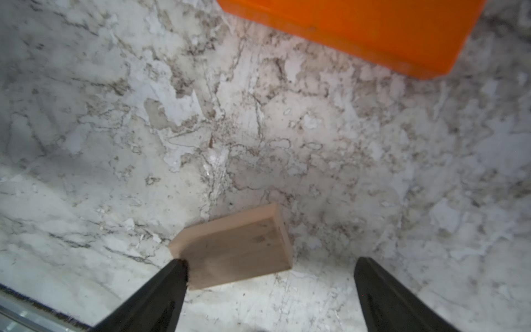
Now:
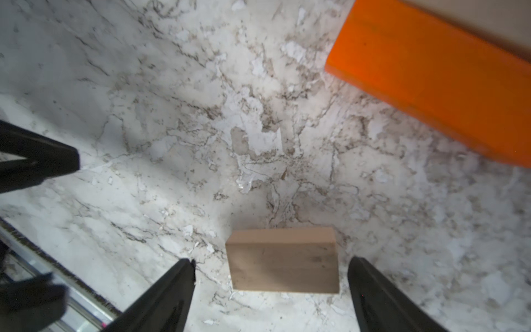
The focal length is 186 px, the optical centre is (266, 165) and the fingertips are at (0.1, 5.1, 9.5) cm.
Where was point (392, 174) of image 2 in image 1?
[321, 117]
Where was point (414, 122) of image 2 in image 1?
[332, 53]
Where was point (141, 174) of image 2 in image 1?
[64, 173]
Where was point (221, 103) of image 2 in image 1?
[126, 75]
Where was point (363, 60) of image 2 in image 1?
out of view
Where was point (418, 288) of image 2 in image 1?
[370, 234]
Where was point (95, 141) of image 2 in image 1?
[5, 147]
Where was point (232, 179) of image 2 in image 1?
[159, 158]
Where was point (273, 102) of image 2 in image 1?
[180, 61]
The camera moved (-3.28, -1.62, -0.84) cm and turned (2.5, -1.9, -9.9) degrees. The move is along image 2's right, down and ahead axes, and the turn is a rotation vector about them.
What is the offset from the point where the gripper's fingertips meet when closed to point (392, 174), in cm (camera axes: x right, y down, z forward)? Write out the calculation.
Match in image 1: (321, 117)
Lens distortion: small
With the camera's turn undone = (321, 117) rotated by (-2.5, 1.9, 9.9) degrees = (334, 136)
Parallax in x = 334 - 392 = -58 px
Pixels from centre = 334 - 266 = 68 px
Depth = (focal length * move right - pixels from centre * move ahead) / parallax = (186 * (-3.28) - 68 * (-0.84)) / (-58) = (-610.08 - (-57.12)) / (-58) = -552.96 / (-58) = 9.5 cm
Right of the camera = (x - centre x) * depth / focal length = (392 - 266) * 9.5 / 186 = 6.4 cm
Down from the camera = (y - centre y) * depth / focal length = (174 - 165) * 9.5 / 186 = 0.5 cm
From the fingertips = (right, down, depth) - fingertips = (6.4, 0.5, 9.5) - (0.1, 5.1, 9.5) = (6.3, -4.6, 0.0) cm
Between the fingers? no
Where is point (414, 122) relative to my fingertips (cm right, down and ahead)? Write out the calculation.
Match in image 1: (332, 53)
Lens distortion: small
With the camera's turn undone = (332, 53) rotated by (-2.5, 1.9, 9.9) degrees = (355, 76)
Parallax in x = 355 - 414 = -59 px
Pixels from centre = 355 - 266 = 89 px
Depth = (focal length * move right - pixels from centre * move ahead) / parallax = (186 * (-3.28) - 89 * (-0.84)) / (-59) = (-610.08 - (-74.76)) / (-59) = -535.32 / (-59) = 9.1 cm
Right of the camera: about 7.2 cm
Down from the camera: about -1.9 cm
From the fingertips = (right, down, depth) - fingertips = (7.2, -1.9, 9.1) - (0.1, 5.1, 9.5) = (7.1, -7.0, -0.4) cm
Between the fingers? no
